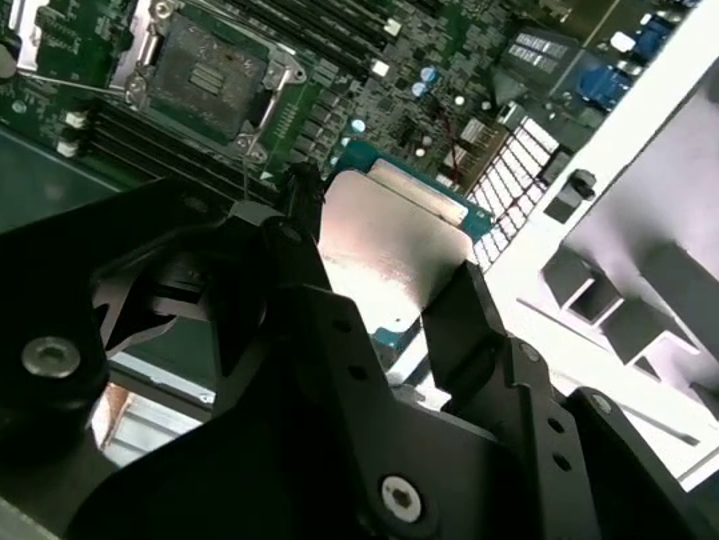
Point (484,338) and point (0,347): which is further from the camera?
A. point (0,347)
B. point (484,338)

B

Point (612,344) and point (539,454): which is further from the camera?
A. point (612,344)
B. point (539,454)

A

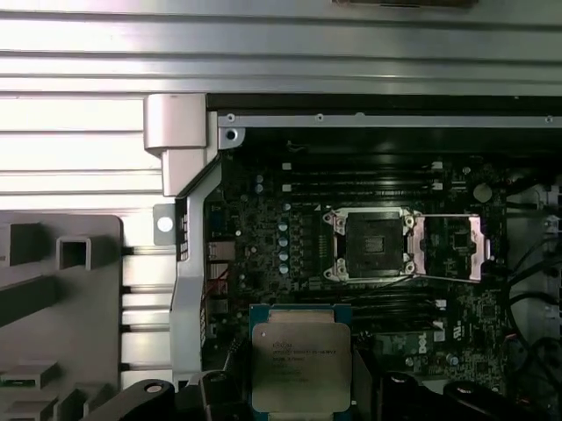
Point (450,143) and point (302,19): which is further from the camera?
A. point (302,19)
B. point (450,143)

A

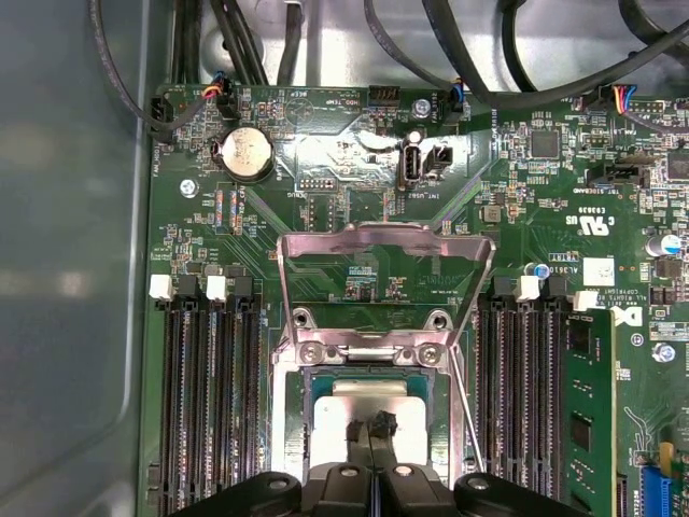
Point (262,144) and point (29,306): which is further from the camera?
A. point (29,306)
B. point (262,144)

B

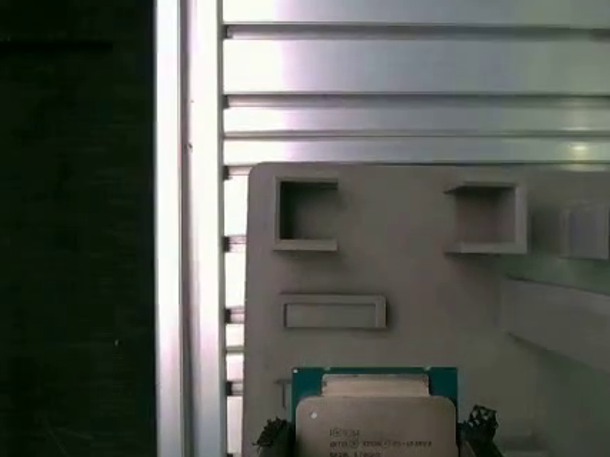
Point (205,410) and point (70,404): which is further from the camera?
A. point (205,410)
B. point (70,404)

B

